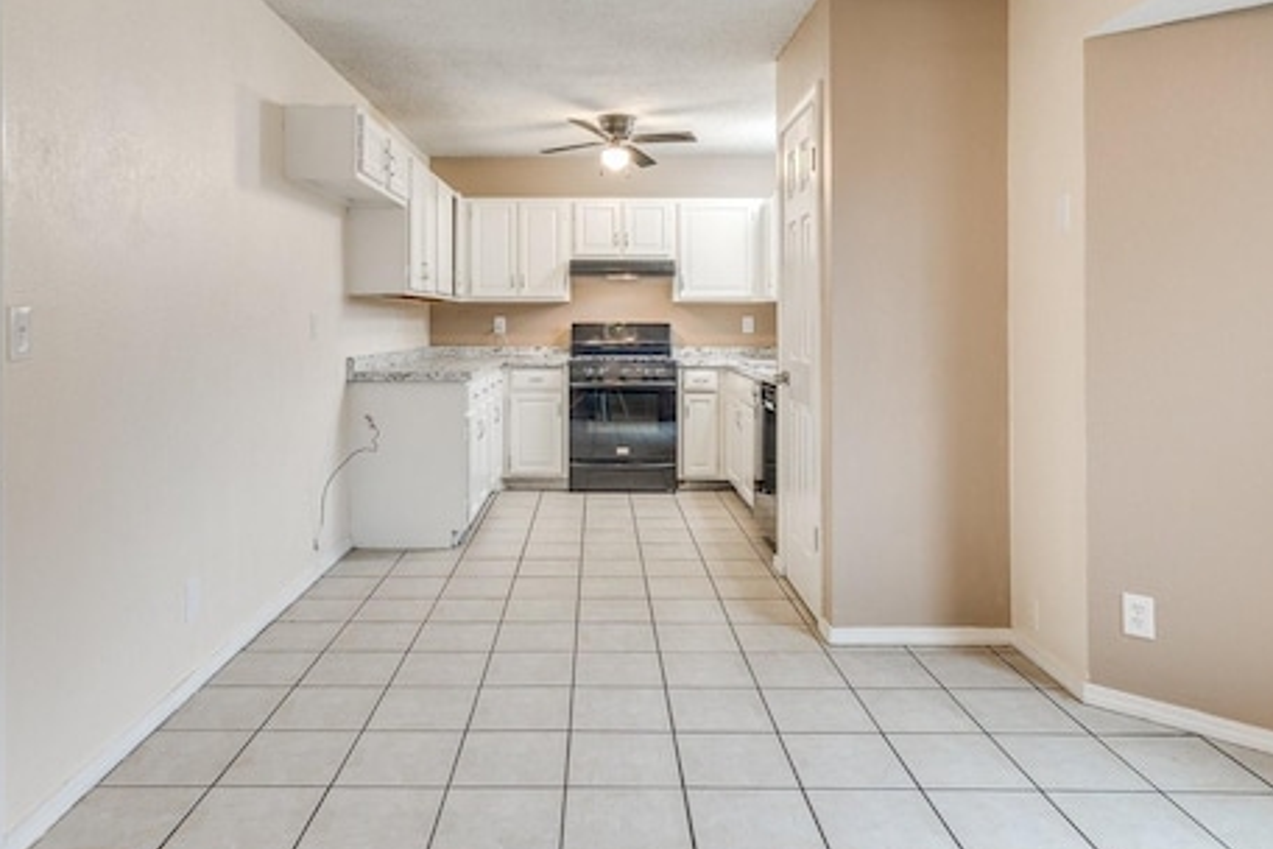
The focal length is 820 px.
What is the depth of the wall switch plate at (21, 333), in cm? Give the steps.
Edges: (20, 305), (18, 360)
True span ≈ 12.4 cm
Apparent span = sqrt((20 - 18)^2 + (360 - 305)^2) = 55 px
Depth = focal length * true span / apparent span = 820 * 12.4 / 55 = 184.9 cm
